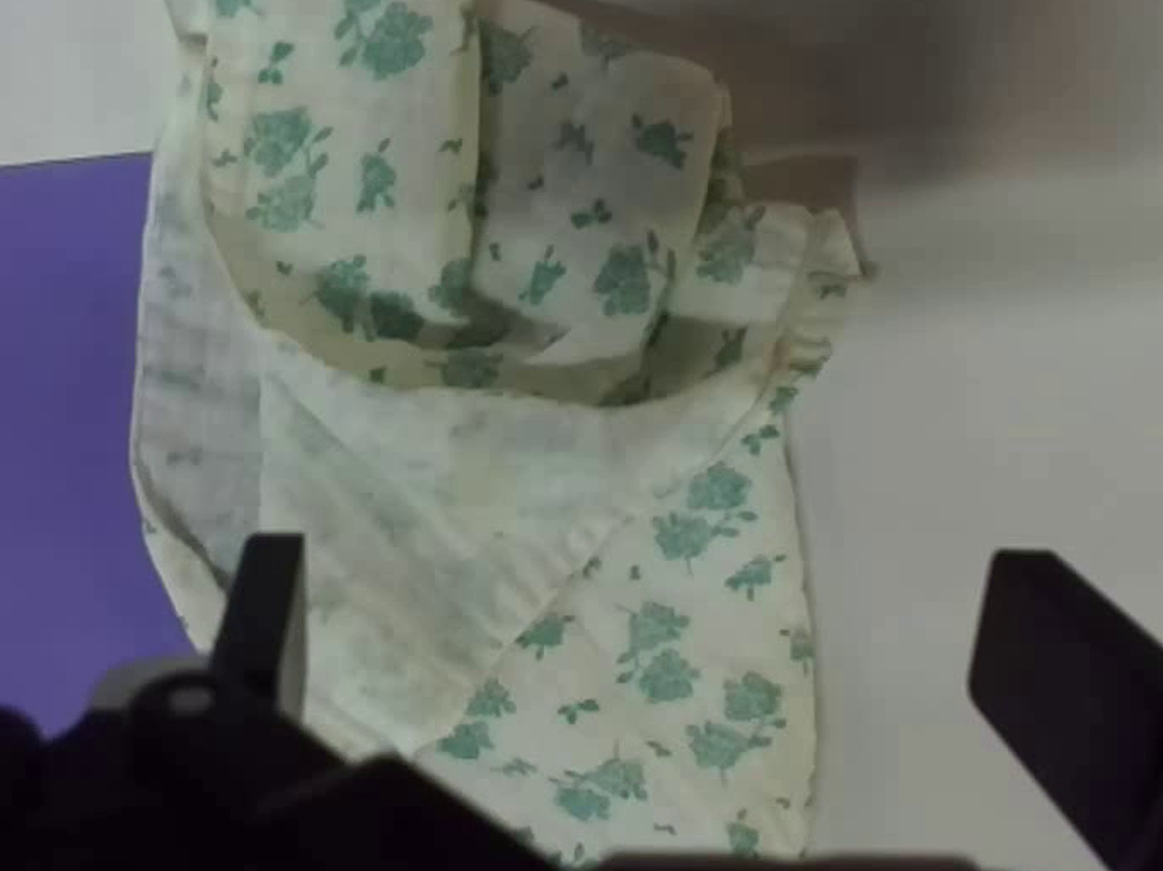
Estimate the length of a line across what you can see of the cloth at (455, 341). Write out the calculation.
Actual size ≈ 15.7 cm
Opposite edges: (140, 327), (823, 358)
Size in the image = sqrt((823 - 140)^2 + (358 - 327)^2) = 684 px
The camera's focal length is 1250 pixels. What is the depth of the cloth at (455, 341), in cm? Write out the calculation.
Depth = focal length * actual size / size in the image = 1250 * 15.7 / 684 = 28.7 cm
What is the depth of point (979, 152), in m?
0.29
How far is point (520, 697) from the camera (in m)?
0.32
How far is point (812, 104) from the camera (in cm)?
28.9
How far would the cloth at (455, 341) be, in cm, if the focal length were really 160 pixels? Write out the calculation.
Depth = focal length * actual size / size in the image = 160 * 15.7 / 684 = 3.7 cm
